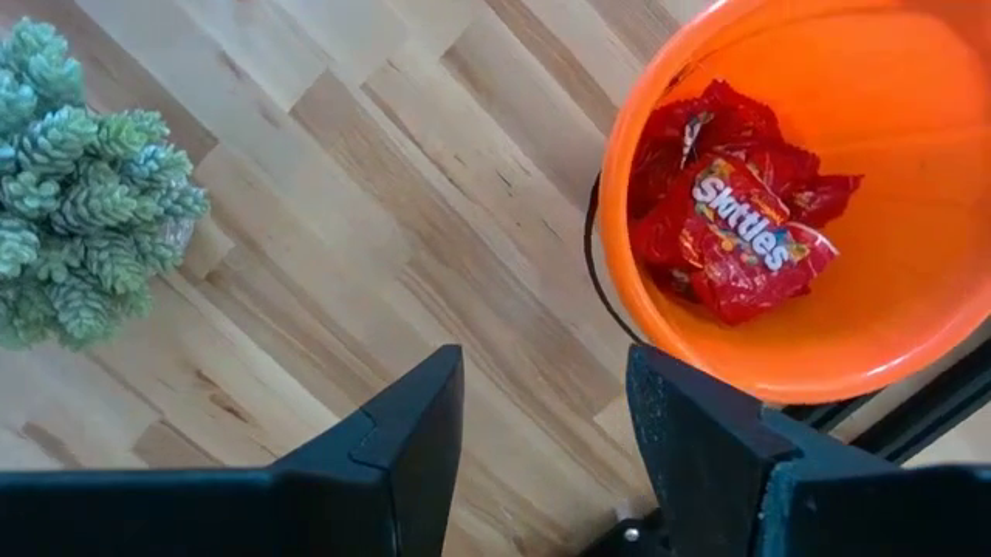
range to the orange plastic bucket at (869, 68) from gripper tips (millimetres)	221
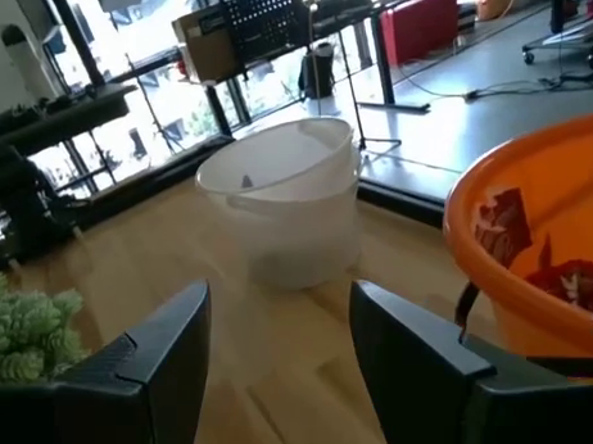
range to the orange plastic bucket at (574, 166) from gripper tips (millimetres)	167
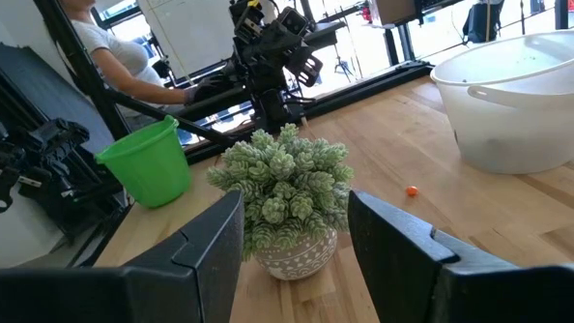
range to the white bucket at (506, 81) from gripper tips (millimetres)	288
